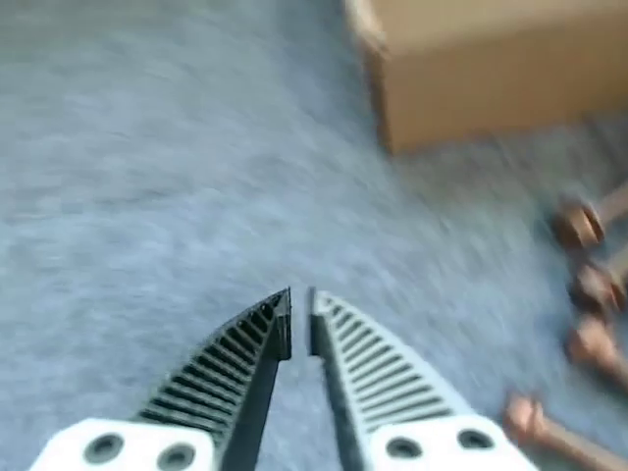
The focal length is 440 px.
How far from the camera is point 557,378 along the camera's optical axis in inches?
6.38

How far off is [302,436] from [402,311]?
0.206ft

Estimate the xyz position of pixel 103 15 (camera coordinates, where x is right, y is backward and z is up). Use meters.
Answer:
(-0.136, -0.288, 0.142)

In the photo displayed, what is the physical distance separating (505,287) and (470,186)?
0.046m

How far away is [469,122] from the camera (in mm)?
193

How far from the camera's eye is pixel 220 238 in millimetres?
209

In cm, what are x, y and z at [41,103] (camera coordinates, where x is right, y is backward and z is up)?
(-16.6, -27.1, 8.0)

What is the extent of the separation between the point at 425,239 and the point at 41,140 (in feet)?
0.742

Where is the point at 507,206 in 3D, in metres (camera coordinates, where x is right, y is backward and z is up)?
(0.082, -0.187, 0.012)

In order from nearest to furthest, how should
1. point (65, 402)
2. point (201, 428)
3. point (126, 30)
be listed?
point (201, 428), point (65, 402), point (126, 30)

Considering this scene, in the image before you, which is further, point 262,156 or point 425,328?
point 262,156

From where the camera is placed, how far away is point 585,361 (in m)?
0.162

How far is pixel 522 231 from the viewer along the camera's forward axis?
182mm

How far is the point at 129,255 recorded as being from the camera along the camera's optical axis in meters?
0.217

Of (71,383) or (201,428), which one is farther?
(71,383)

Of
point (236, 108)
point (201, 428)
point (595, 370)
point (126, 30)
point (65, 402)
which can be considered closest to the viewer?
point (201, 428)

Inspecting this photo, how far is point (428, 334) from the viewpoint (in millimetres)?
177

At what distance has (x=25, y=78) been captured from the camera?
0.283 meters

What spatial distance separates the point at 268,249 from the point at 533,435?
0.406ft

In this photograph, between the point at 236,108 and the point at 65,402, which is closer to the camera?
the point at 65,402

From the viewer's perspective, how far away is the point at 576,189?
18.3cm

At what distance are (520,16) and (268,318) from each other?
12.7cm

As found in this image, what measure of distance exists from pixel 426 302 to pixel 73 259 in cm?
17.3
